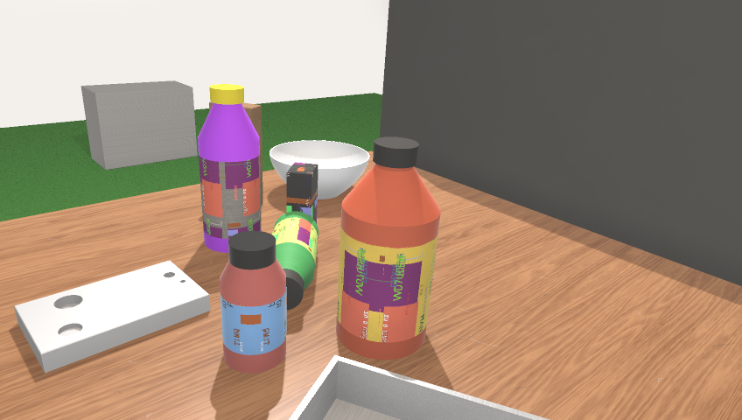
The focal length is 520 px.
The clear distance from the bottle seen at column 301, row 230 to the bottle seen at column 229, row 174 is 20 millimetres.
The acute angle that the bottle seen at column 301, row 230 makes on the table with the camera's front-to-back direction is 4°.
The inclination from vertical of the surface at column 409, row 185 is 36°.
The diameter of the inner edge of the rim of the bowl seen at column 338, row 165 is 123 millimetres.
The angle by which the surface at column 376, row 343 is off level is 89°.
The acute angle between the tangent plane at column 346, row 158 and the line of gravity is 29°.
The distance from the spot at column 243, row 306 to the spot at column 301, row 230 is 141 millimetres.
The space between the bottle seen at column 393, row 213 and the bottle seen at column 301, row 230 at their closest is 28 millimetres.
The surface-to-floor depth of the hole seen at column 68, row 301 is 8 millimetres.
